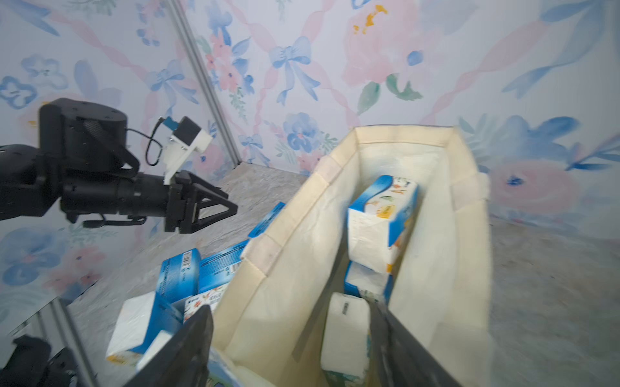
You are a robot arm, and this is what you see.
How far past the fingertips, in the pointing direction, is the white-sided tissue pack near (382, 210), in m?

0.200

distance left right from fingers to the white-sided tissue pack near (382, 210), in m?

0.117 right

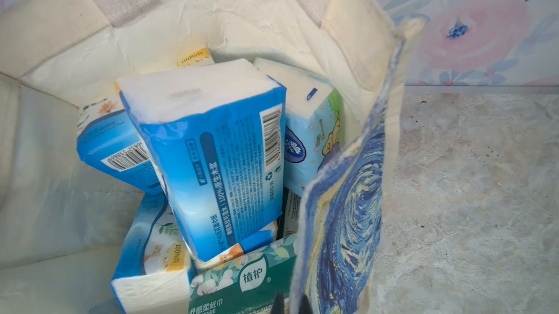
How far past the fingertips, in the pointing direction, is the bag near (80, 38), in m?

0.132

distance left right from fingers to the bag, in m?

0.168 left

